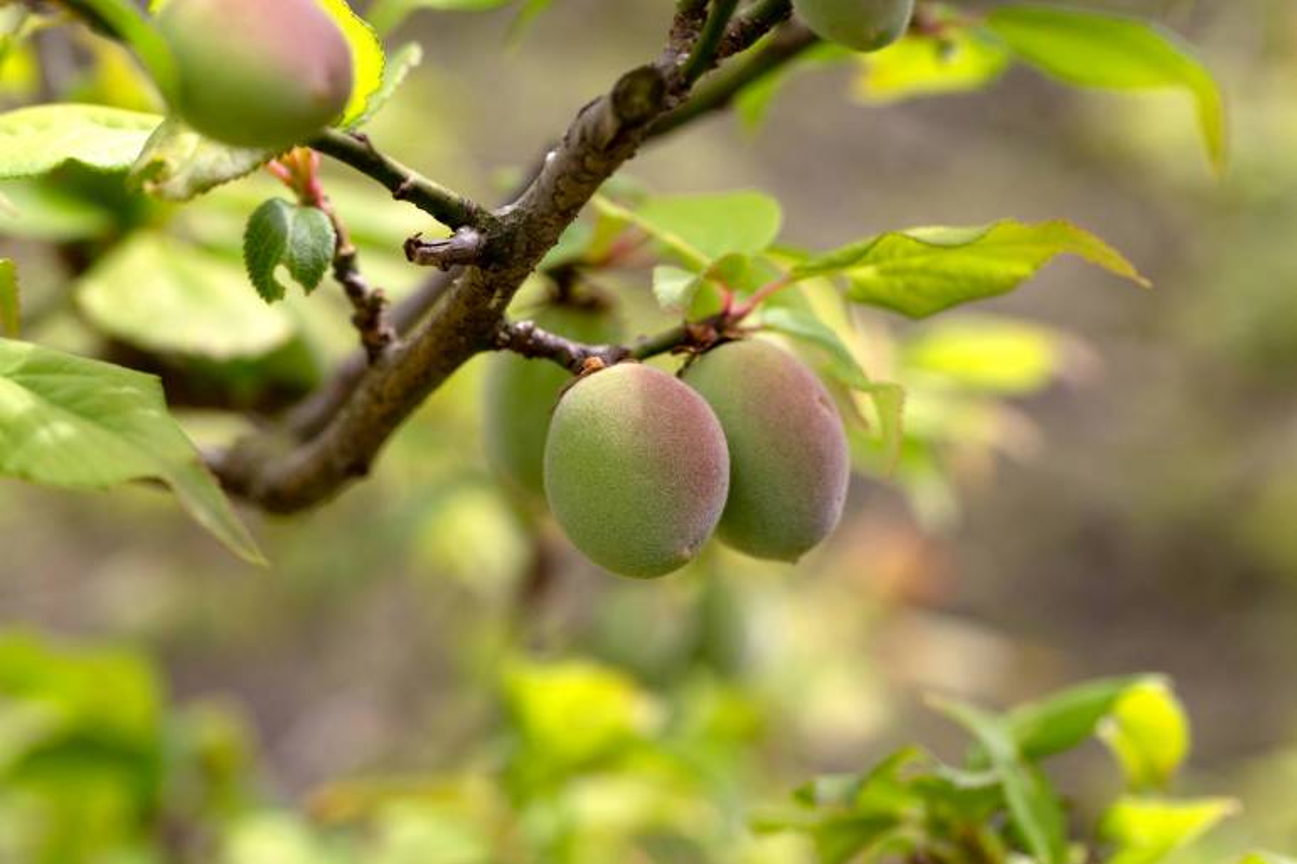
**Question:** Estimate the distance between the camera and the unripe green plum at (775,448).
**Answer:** Looks like 13.1 in.

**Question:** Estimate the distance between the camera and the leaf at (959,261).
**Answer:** Looks like 13.8 in.

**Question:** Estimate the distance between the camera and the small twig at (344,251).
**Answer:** Looks like 13.3 in.

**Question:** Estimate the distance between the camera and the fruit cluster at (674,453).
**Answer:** Looks like 12.3 in.

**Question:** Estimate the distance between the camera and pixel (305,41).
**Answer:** Looks like 10.8 in.

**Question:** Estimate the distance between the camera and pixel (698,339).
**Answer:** Looks like 13.8 in.

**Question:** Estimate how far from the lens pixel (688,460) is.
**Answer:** 12.4 in or so.

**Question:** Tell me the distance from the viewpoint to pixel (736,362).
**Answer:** The camera is 13.4 in from pixel (736,362).

